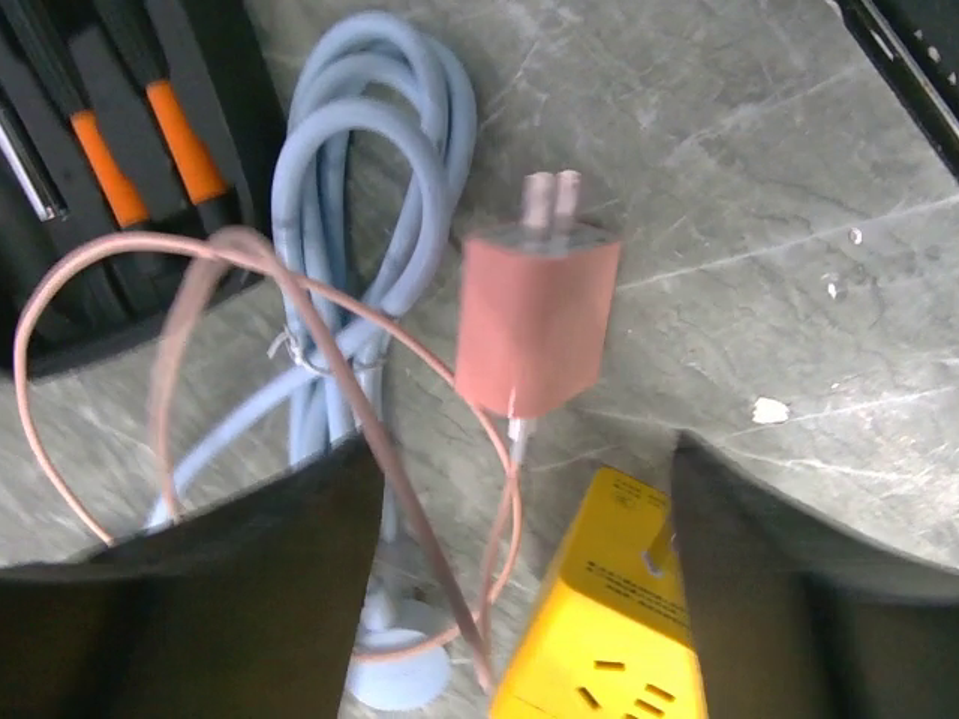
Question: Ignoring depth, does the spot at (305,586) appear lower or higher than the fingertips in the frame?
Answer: lower

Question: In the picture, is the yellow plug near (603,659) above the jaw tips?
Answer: no

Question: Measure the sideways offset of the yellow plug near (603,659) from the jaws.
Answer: right 0.018 m

